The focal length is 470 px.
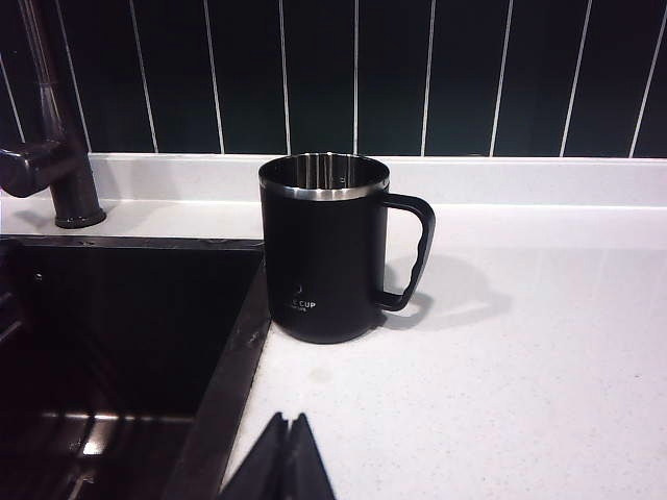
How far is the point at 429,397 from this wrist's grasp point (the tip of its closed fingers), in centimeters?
19.6

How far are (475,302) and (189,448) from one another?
0.23 metres

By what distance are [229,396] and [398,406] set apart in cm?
9.7

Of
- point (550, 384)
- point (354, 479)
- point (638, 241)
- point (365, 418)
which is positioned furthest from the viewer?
point (638, 241)

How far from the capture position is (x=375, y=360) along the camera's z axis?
0.999 feet

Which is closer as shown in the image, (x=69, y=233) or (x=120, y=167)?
(x=69, y=233)

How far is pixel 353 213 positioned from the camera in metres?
0.28

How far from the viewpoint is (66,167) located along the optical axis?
46.2 cm

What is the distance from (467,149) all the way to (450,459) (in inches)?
15.03

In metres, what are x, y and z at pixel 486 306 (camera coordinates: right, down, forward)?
(0.111, 0.044, 0.360)

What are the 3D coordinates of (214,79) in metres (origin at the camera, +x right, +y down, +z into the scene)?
(-0.136, -0.184, 0.517)

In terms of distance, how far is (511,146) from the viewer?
534 millimetres

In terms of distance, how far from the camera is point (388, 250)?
0.45 m

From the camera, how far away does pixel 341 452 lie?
0.24 metres

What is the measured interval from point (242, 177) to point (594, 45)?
0.40 meters

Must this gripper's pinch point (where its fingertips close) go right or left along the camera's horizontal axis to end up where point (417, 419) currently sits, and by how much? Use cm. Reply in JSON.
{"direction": "right", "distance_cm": 5.2}

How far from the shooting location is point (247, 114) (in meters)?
0.53

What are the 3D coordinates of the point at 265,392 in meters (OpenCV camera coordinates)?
(-0.044, 0.085, 0.282)

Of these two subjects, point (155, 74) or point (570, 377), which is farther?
point (155, 74)

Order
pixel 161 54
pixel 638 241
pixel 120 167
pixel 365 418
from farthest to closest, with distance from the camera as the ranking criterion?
pixel 120 167 → pixel 161 54 → pixel 638 241 → pixel 365 418

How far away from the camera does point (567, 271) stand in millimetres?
411

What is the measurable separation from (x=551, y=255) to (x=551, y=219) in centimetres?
9.6

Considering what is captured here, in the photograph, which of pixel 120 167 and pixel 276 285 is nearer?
pixel 276 285

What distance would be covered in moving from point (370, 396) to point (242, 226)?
27.8cm

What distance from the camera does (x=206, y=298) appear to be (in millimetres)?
460

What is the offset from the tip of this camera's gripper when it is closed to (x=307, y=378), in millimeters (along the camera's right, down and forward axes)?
(-10, 43, 196)

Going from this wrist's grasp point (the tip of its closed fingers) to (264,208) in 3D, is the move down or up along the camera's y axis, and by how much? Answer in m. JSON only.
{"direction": "up", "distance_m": 0.062}
